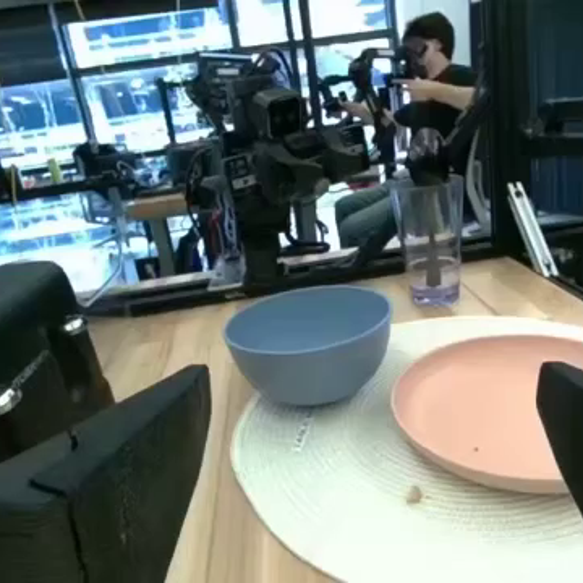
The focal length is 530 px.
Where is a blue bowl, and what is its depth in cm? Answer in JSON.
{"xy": [310, 363], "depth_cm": 40.7}
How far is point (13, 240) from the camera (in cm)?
376.5
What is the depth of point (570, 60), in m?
3.172
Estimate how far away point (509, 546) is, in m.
0.289
